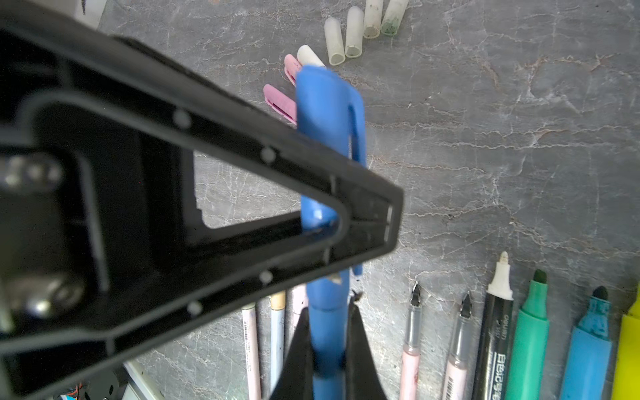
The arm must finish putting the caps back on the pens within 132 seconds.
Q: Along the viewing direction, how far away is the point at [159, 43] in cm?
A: 32.9 cm.
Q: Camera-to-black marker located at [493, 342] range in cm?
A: 14.1 cm.
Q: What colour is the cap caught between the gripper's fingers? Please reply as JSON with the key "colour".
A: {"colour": "blue"}
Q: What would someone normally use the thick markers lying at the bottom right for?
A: They are normally used for drawing, colouring or writing.
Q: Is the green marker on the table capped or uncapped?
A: Uncapped, tip exposed
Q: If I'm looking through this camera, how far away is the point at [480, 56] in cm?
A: 17.4 cm.
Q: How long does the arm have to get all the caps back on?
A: The arm has 132 seconds to put the caps back on.
